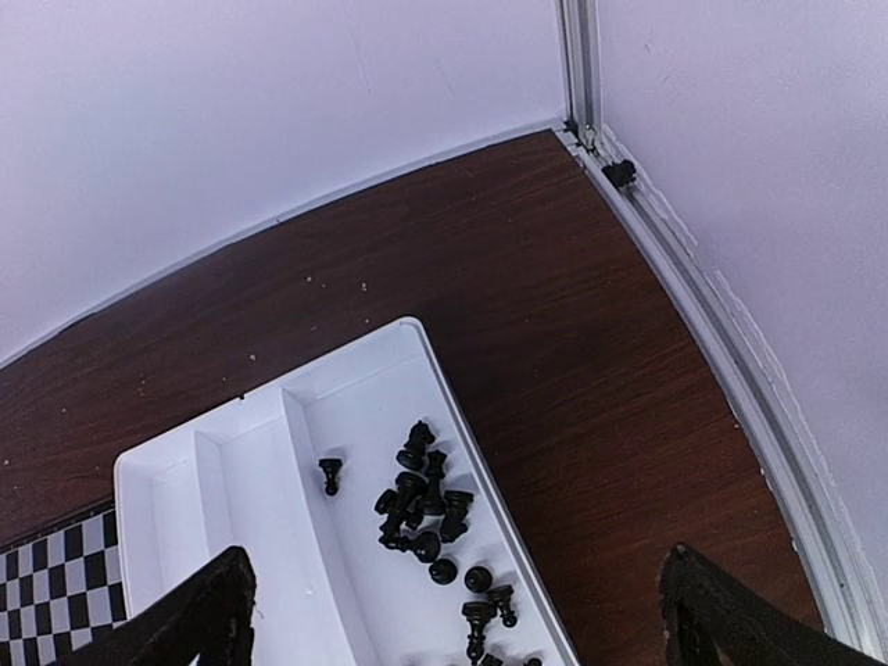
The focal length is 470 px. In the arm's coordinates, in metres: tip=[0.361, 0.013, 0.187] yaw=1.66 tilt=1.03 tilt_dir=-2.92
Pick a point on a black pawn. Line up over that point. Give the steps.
Black pawn: pixel (501, 595)
Where the gripper would land: (529, 598)
Gap right in the picture ≈ -0.014 m
Gap up in the picture ≈ 0.002 m
Picture right, in the arm's axes = (cos(yaw), sin(yaw)) = (cos(1.66), sin(1.66)) = (-0.089, 0.996)
Picture up, in the arm's axes = (-sin(yaw), cos(yaw)) = (-0.996, -0.089)
Move = gap right * picture right + gap up * picture up = -0.014 * (-0.089, 0.996) + 0.002 * (-0.996, -0.089) = (-0.001, -0.014) m
New position = tip + move = (0.361, 0.013) + (-0.001, -0.014) = (0.360, -0.001) m
Distance to move = sqrt((-0.001)^2 + (-0.014)^2) = 0.014 m
Lined up before the move (within 0.02 m)? 0.014 < 0.02, so yes
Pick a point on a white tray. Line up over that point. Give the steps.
White tray: pixel (232, 477)
Where the gripper would land: (529, 598)
Gap right in the picture ≈ -0.209 m
Gap up in the picture ≈ 0.081 m
Picture right, in the arm's axes = (cos(yaw), sin(yaw)) = (cos(1.66), sin(1.66)) = (-0.089, 0.996)
Picture up, in the arm's axes = (-sin(yaw), cos(yaw)) = (-0.996, -0.089)
Move = gap right * picture right + gap up * picture up = -0.209 * (-0.089, 0.996) + 0.081 * (-0.996, -0.089) = (-0.062, -0.215) m
New position = tip + move = (0.361, 0.013) + (-0.062, -0.215) = (0.299, -0.202) m
Distance to move = sqrt((-0.062)^2 + (-0.215)^2) = 0.224 m
Lined up before the move (within 0.02 m)? 0.224 >= 0.02, so no
